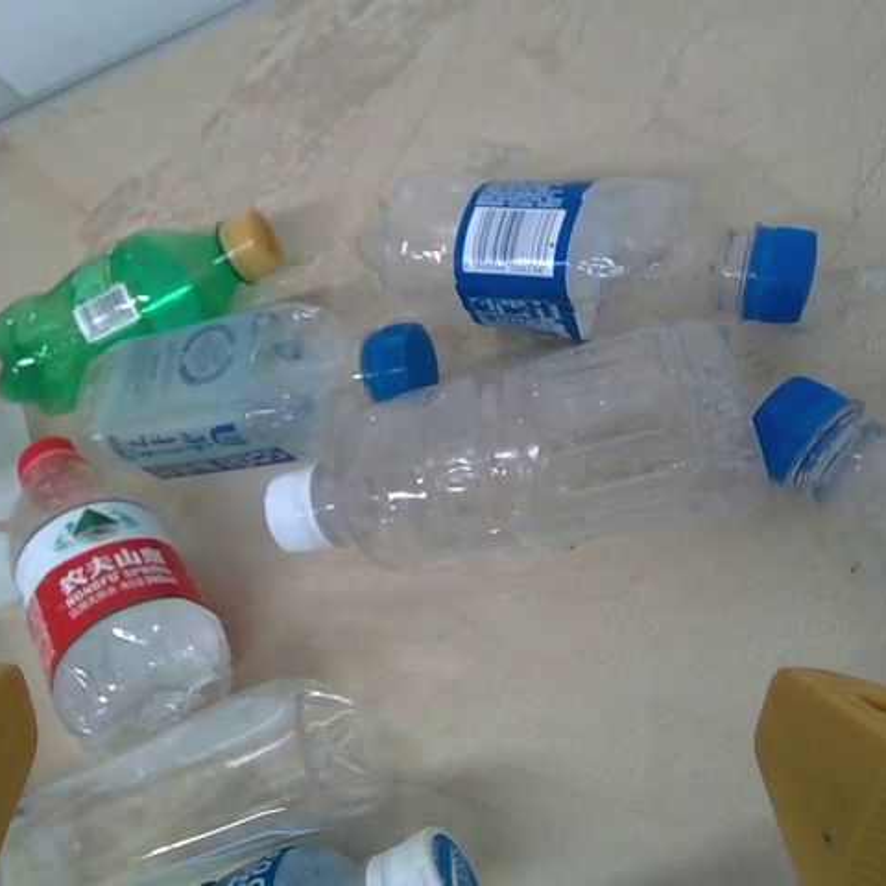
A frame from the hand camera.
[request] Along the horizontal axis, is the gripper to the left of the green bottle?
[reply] no
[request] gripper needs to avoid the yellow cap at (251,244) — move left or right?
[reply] right
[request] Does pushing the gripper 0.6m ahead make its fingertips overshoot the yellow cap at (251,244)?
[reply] yes
